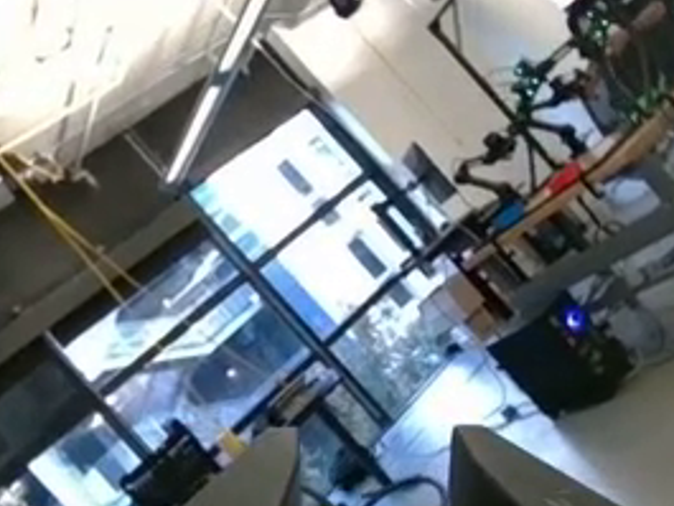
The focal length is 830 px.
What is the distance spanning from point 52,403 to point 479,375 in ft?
8.32

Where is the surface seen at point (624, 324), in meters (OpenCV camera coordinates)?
(1.379, 0.347, 4.003)

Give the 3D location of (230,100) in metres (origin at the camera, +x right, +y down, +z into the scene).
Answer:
(-0.664, -0.932, 5.218)

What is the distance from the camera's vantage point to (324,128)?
5.26m

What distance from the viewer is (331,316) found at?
16.442 feet

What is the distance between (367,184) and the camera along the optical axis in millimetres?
5182

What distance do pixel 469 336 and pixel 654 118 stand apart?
1755mm

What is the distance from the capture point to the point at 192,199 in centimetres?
503.5

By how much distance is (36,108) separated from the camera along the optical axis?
173.19 inches

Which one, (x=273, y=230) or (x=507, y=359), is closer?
(x=507, y=359)

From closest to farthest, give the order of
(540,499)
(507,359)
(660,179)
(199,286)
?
(540,499), (660,179), (507,359), (199,286)

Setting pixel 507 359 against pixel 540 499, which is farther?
pixel 507 359

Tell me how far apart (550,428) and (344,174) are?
6.768 ft

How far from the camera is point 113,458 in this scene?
178.55 inches

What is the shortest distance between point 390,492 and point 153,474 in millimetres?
1324

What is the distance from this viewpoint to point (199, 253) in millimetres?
4965

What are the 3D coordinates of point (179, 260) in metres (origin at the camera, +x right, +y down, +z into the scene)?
(-0.940, 0.052, 4.930)

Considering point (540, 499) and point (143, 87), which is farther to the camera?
point (143, 87)

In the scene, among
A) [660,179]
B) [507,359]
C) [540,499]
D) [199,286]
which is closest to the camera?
[540,499]

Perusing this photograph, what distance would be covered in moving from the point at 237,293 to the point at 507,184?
1.71m

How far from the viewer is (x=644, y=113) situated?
3711 millimetres

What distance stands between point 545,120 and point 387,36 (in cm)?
134.7

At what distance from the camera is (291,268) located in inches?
198.75
